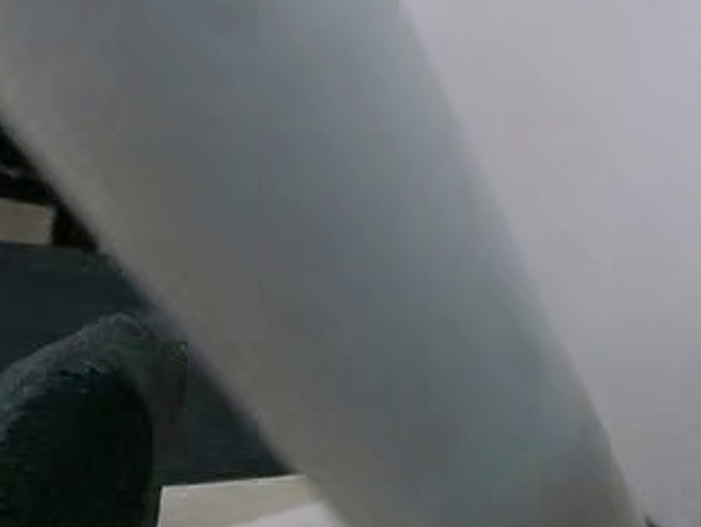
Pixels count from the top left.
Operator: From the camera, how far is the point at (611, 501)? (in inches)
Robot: Roughly 3.9 inches from the viewpoint.
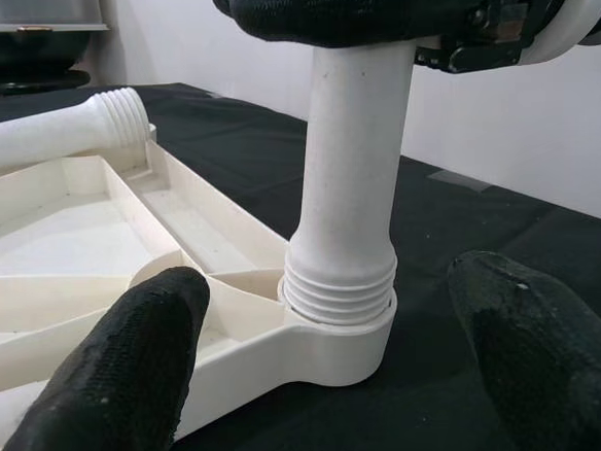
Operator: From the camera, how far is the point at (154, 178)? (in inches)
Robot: Roughly 16.3 inches from the viewpoint.
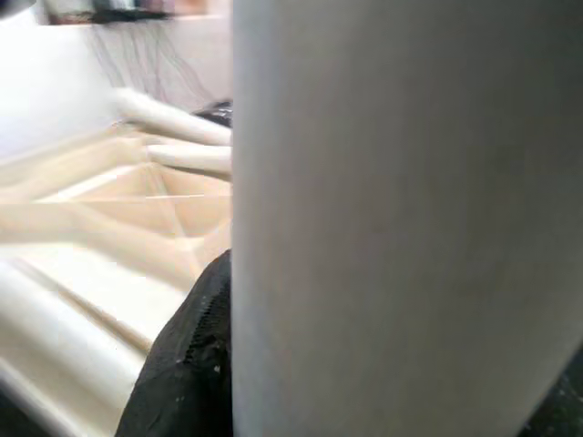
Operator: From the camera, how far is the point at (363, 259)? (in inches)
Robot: Roughly 2.1 inches from the viewpoint.
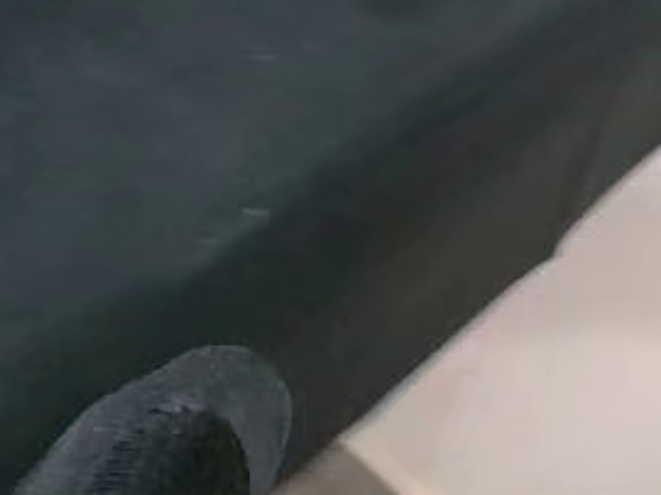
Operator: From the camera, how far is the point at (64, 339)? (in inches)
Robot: Roughly 8.6 inches from the viewpoint.
